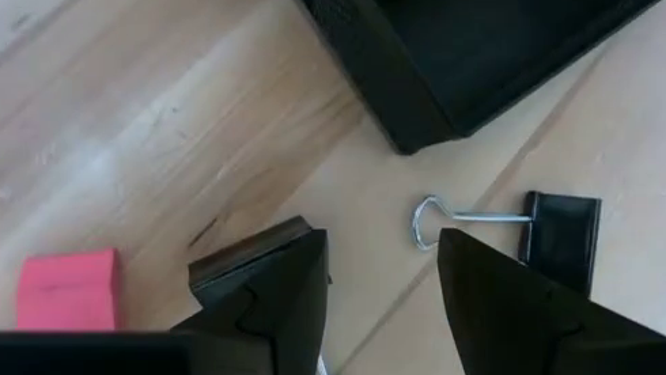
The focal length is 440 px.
Find the distance between the point at (33, 3) and the camera.

11.3 centimetres

Is the point at (636, 208) farther from the camera than the point at (71, 37), or is it the other way around?

the point at (636, 208)

The point at (398, 75) or the point at (369, 322), farther from camera?

the point at (369, 322)

Based on this photo, what's the distance between the point at (71, 37) and the point at (94, 122)?

2.3 centimetres

Quick one: depth of the point at (44, 97)?

11.3 centimetres

